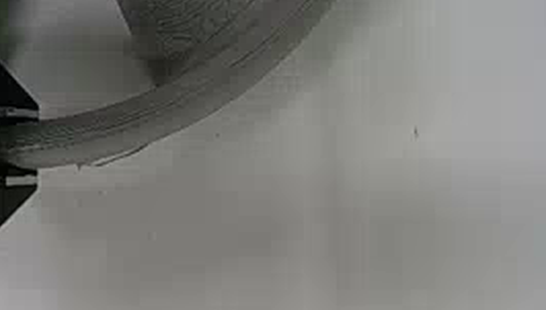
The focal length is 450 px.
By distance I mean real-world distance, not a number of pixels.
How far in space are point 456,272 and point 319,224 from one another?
6.7 cm

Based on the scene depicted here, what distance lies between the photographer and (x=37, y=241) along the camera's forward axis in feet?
0.585

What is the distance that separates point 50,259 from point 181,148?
0.073 metres

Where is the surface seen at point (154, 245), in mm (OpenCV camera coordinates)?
(-51, 39, 187)

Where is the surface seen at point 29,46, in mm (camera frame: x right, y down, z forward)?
(-103, -46, 175)

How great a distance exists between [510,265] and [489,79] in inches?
3.40

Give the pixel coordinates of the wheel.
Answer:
(220, 85)

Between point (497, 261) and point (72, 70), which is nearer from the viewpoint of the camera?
point (72, 70)

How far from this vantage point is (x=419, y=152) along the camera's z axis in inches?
8.31

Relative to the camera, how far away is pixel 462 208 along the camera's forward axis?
0.214 m

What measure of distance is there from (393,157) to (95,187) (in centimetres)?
13.3

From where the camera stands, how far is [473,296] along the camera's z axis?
21.4cm

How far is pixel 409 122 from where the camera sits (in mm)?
211

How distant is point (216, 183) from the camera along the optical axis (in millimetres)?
193

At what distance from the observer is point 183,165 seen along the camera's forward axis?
19.1 cm

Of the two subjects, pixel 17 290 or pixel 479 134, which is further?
pixel 479 134

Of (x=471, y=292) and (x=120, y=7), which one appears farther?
(x=471, y=292)

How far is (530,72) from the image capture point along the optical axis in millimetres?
223
